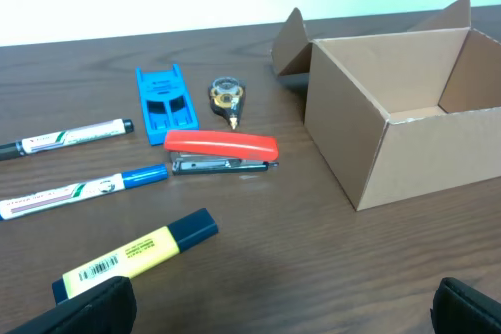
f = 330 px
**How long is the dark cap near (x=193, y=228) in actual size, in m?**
My estimate is 0.032 m.

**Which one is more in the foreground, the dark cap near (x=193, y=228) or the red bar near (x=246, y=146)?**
Should be the dark cap.

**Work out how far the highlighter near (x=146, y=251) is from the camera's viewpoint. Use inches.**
Roughly 9.3 in.

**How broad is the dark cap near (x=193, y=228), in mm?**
I'd put it at 22 mm.

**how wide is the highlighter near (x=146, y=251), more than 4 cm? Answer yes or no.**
no

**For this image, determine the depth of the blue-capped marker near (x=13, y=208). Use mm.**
Looks like 261 mm.

